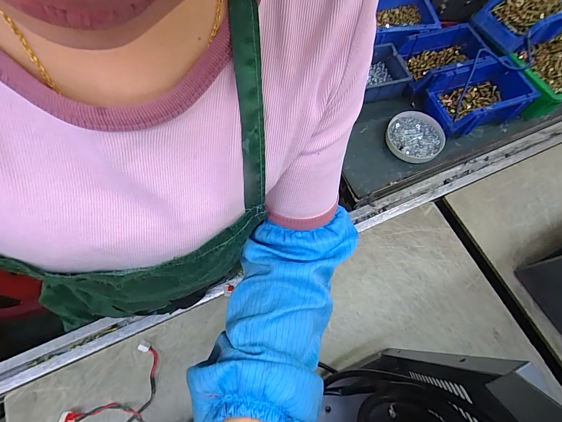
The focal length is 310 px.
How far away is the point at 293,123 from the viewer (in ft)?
0.67

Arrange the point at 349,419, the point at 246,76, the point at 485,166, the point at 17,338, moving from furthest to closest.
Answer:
the point at 17,338, the point at 485,166, the point at 349,419, the point at 246,76

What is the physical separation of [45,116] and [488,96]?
2.262 feet

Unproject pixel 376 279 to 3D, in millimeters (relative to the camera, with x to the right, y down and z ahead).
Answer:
(154, 110, 494)

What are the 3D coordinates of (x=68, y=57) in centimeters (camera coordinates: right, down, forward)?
(-10.8, -7.8, 16.0)

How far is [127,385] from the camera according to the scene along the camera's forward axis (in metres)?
0.44

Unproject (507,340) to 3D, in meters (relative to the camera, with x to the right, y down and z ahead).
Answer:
(0.341, 0.193, 0.456)

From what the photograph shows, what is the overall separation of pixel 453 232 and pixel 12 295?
1.15 metres

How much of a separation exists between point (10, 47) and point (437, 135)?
589 mm

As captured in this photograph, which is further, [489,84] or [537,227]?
[489,84]

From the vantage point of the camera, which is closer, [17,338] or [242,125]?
[242,125]

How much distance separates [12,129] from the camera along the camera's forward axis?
0.17 meters

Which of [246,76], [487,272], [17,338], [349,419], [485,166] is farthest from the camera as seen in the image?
[17,338]

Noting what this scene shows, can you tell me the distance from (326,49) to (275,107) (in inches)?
1.84

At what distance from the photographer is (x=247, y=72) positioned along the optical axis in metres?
0.18

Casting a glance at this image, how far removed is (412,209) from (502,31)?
0.37 m

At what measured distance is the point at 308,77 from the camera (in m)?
0.19

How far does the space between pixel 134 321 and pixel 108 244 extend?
313 mm

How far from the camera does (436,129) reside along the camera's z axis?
56.2cm

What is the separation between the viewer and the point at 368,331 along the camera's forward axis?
1.525 feet

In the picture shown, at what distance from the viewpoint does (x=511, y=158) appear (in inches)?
22.55

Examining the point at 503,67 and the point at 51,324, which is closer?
the point at 503,67

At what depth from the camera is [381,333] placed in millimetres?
464
